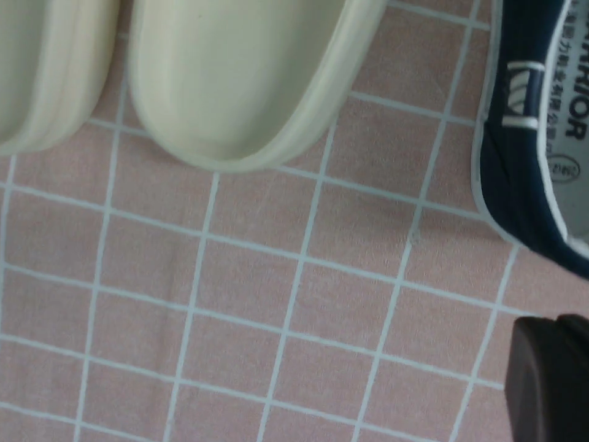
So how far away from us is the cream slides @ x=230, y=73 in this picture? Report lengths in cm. 24.6 cm.
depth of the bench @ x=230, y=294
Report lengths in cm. 28.7 cm.
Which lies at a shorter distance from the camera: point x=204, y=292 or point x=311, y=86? Point x=311, y=86.
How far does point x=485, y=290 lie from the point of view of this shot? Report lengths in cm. 27.1 cm.
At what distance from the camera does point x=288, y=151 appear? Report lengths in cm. 24.1 cm.
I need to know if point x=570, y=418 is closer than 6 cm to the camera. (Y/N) N.
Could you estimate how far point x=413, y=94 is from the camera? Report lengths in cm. 25.7 cm.
